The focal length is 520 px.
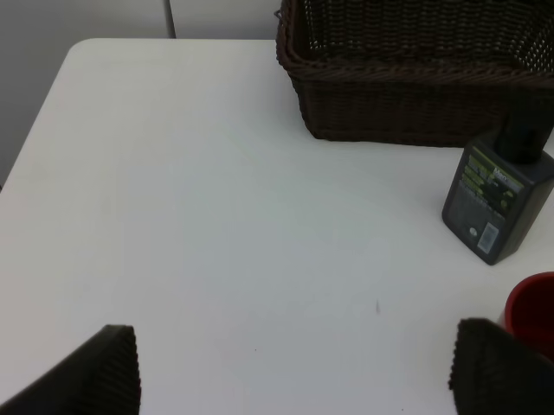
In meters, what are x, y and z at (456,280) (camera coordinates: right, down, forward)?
(0.149, 0.060, 0.451)

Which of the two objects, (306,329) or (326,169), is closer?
(306,329)

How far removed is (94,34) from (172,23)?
4.27 inches

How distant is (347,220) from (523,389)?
0.40 m

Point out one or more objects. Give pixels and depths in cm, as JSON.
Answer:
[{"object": "dark green bottle", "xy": [498, 194], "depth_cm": 40.9}]

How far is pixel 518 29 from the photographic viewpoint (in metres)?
0.63

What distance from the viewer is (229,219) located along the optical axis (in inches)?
19.14

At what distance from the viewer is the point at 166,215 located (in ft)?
1.60

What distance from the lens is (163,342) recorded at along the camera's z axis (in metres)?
0.41

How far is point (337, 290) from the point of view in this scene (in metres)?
0.44

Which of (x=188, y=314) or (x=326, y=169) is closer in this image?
(x=188, y=314)

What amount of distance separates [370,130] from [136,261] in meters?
0.27

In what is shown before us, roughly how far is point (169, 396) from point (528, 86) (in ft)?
1.28

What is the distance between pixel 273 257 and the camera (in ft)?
1.51

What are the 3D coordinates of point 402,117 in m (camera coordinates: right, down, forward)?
(0.120, -0.093, 0.522)

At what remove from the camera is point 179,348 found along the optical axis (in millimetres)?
403

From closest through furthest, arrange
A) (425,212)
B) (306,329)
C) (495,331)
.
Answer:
(495,331) → (306,329) → (425,212)

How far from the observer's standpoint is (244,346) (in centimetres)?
40.7
